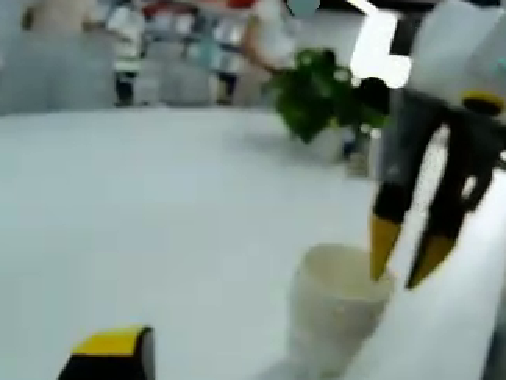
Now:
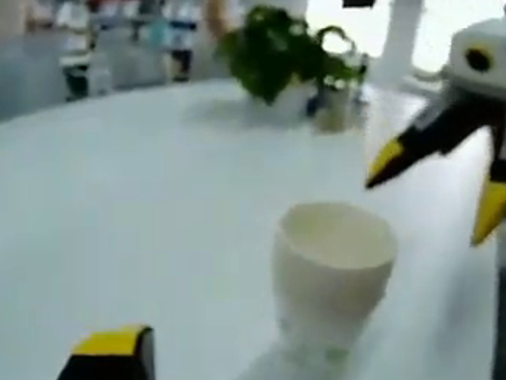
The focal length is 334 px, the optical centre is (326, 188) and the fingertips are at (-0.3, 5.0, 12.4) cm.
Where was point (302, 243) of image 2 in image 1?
[318, 277]
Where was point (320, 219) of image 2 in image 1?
[338, 258]
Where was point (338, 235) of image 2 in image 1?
[350, 273]
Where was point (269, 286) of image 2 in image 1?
[283, 310]
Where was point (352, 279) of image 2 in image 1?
[352, 310]
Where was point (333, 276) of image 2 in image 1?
[339, 306]
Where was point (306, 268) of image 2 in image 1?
[318, 299]
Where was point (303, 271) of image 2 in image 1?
[314, 300]
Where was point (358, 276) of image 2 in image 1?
[357, 308]
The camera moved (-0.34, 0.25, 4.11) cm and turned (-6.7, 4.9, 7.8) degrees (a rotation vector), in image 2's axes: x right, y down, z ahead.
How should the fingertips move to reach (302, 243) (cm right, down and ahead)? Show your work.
In image 1: (318, 277)
Lens distortion: small
With the camera's turn undone = (318, 277) rotated by (6.7, -4.9, -7.8) degrees = (299, 239)
Shift in y = 239 - 243 = -4 px, too small to triangulate
Estimated depth ≈ 19.3 cm
Right of the camera = (x - centre x) * depth / focal length = (302 - 326) * 19.3 / 334 = -1.4 cm
Down from the camera = (y - centre y) * depth / focal length = (243 - 188) * 19.3 / 334 = 3.2 cm
Offset = (right, down, depth) - fingertips = (-1.4, 3.2, 19.3) - (-0.3, 5.0, 12.4) = (-1.1, -1.8, 6.9) cm
Would the fingertips close on that exact spot? no
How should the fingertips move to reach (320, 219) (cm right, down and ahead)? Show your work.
In image 1: (338, 258)
Lens distortion: small
With the camera's turn undone = (338, 258) rotated by (6.7, -4.9, -7.8) degrees = (316, 218)
Shift in x = 316 - 320 = -4 px, too small to triangulate
Estimated depth ≈ 21.2 cm
Right of the camera = (x - centre x) * depth / focal length = (320 - 326) * 21.2 / 334 = -0.4 cm
Down from the camera = (y - centre y) * depth / focal length = (219 - 188) * 21.2 / 334 = 2.0 cm
Offset = (right, down, depth) - fingertips = (-0.4, 2.0, 21.2) - (-0.3, 5.0, 12.4) = (-0.1, -3.0, 8.8) cm
Would the fingertips close on that exact spot? no
